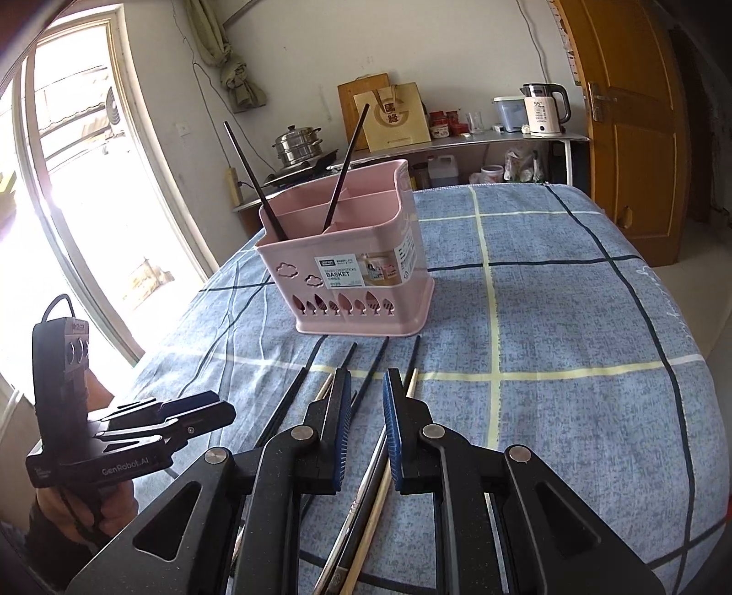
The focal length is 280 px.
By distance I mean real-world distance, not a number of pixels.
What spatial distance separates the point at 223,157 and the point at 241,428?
5.292 ft

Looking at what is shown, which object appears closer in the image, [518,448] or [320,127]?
[518,448]

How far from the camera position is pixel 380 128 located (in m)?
1.163

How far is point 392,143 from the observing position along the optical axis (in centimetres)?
120.5

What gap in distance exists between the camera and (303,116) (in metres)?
1.431

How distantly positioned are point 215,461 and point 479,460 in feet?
0.248

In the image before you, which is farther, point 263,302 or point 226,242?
point 226,242

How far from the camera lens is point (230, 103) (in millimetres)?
1265

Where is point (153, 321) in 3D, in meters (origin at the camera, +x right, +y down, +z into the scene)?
(-2.212, 0.153, 2.361)

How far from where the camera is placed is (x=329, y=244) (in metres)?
0.220

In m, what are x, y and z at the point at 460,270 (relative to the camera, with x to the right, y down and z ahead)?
(0.111, -0.043, 0.309)

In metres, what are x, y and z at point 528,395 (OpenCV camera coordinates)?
(0.116, 0.062, 0.168)

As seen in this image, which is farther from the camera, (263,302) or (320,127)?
(320,127)

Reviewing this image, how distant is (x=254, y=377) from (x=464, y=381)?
0.667 feet

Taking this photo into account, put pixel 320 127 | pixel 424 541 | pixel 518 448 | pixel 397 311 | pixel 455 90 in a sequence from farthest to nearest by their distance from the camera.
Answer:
pixel 320 127 > pixel 455 90 > pixel 397 311 > pixel 424 541 > pixel 518 448

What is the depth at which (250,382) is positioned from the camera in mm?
266

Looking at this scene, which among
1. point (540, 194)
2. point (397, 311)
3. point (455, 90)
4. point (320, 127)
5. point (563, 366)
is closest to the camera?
point (563, 366)

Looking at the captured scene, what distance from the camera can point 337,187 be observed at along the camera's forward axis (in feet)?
0.764

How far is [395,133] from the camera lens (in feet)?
3.832

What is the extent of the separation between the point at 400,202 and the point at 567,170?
117.9 centimetres

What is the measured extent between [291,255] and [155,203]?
1.486m

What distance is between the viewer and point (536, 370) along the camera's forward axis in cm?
18.1

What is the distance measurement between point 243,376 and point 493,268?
0.980 feet
